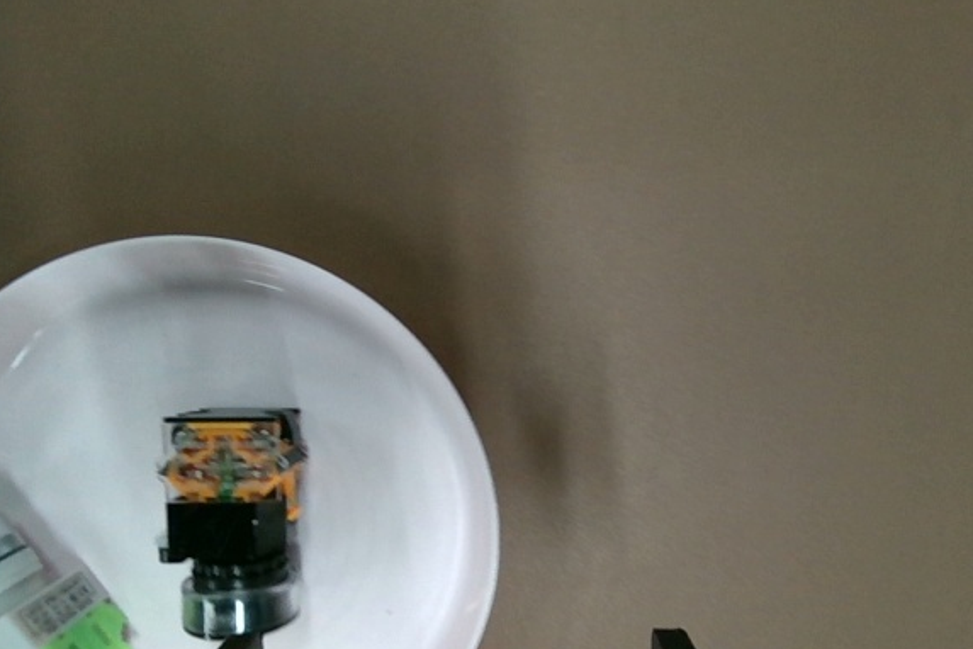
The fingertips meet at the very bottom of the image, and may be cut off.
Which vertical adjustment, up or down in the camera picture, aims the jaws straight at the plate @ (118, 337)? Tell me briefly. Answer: I'd say up.
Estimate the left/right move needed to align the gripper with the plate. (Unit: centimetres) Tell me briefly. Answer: Should be 11.0 centimeters to the left.
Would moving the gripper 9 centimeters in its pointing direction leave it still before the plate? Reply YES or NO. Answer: NO
